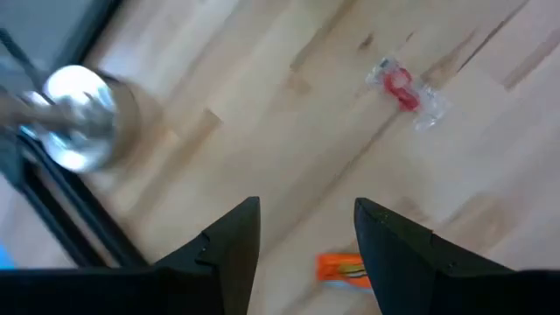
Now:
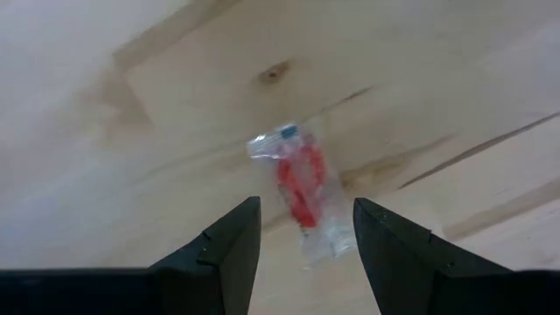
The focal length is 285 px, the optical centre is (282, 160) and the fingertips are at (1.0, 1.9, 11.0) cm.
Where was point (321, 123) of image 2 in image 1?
[400, 53]
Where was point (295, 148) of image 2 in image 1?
[390, 71]
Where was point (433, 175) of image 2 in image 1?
[476, 55]
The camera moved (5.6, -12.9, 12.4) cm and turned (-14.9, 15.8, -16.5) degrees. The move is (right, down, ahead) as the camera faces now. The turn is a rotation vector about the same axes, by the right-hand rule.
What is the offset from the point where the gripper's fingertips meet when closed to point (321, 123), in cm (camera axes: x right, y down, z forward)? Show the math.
In image 1: (400, 53)
Lens distortion: small
With the camera's turn undone = (400, 53) rotated by (14.9, -15.8, 16.5) degrees = (361, 3)
Disparity in y = 3 - 123 = -120 px
Pixels from centre = 3 - 160 = -157 px
Depth = (focal length * move down - pixels from centre * move ahead) / disparity = (285 * (-12.9) - (-157) * 12.4) / (-120) = (-3676.5 - (-1946.8)) / (-120) = -1729.7 / (-120) = 14.4 cm
Right of the camera = (x - centre x) * depth / focal length = (321 - 282) * 14.4 / 285 = 2.0 cm
Down from the camera = (y - centre y) * depth / focal length = (123 - 160) * 14.4 / 285 = -1.9 cm
From the fingertips = (right, down, depth) - fingertips = (2.0, -1.9, 14.4) - (1.0, 1.9, 11.0) = (1.0, -3.8, 3.4) cm
Between the fingers? no
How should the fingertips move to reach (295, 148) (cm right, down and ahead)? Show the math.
In image 1: (390, 71)
Lens distortion: small
With the camera's turn undone = (390, 71) rotated by (14.9, -15.8, 16.5) degrees = (346, 18)
Disparity in y = 18 - 148 = -130 px
Pixels from centre = 18 - 160 = -142 px
Depth = (focal length * move down - pixels from centre * move ahead) / disparity = (285 * (-12.9) - (-142) * 12.4) / (-130) = (-3676.5 - (-1760.8)) / (-130) = -1915.7 / (-130) = 14.7 cm
Right of the camera = (x - centre x) * depth / focal length = (295 - 282) * 14.7 / 285 = 0.7 cm
Down from the camera = (y - centre y) * depth / focal length = (148 - 160) * 14.7 / 285 = -0.6 cm
From the fingertips = (right, down, depth) - fingertips = (0.7, -0.6, 14.7) - (1.0, 1.9, 11.0) = (-0.3, -2.5, 3.7) cm
Between the fingers? no
